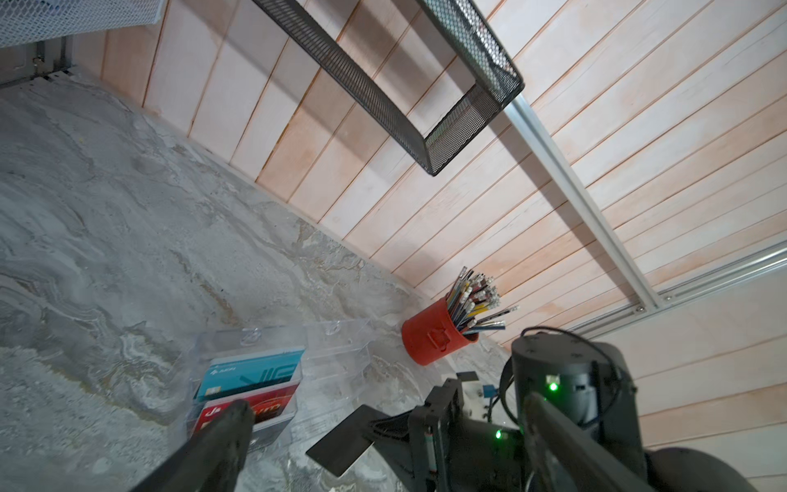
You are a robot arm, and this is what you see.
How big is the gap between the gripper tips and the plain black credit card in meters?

My estimate: 0.228 m.

